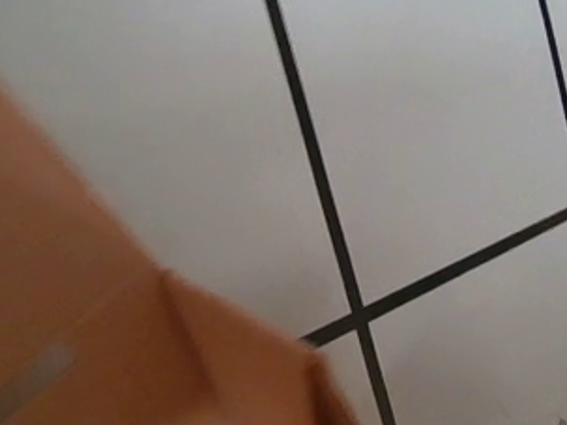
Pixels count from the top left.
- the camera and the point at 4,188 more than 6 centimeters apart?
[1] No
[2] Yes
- 2
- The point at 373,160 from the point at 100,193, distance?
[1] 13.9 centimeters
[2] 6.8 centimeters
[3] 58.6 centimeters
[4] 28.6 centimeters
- 2
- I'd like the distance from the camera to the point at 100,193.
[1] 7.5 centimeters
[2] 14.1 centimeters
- 2
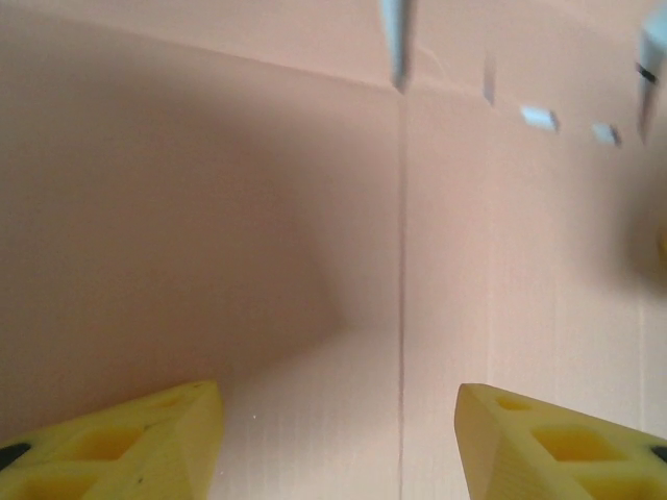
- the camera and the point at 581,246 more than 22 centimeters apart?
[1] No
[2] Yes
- 1
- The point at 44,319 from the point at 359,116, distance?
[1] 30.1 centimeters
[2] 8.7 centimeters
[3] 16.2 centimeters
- 2
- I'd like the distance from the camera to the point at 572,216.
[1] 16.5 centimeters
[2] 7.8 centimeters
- 1
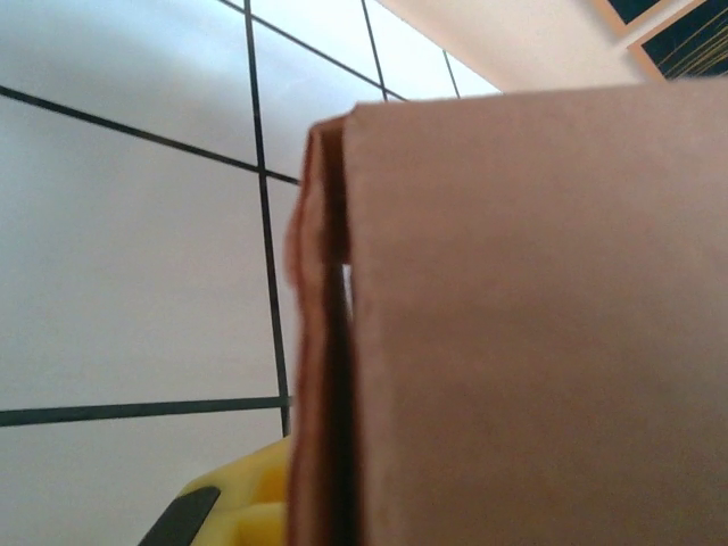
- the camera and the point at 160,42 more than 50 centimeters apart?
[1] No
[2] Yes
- 1
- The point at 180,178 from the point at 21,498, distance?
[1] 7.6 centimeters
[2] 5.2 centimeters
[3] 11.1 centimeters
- 3
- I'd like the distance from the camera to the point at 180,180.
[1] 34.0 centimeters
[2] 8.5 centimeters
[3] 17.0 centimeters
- 3
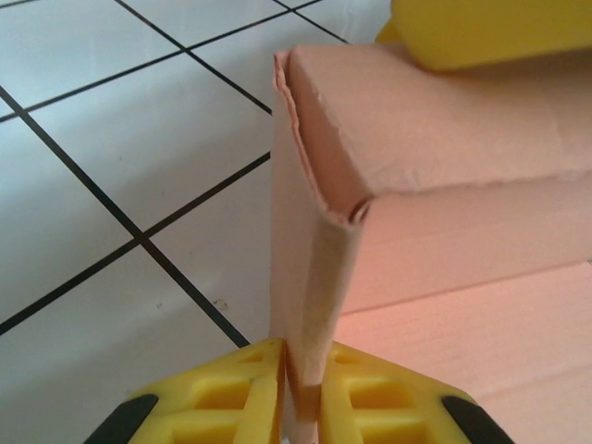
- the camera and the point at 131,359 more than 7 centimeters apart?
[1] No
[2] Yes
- 2
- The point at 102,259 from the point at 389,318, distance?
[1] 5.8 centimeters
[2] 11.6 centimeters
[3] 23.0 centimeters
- 2
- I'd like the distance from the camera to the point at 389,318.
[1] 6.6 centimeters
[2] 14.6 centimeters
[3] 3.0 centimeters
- 2
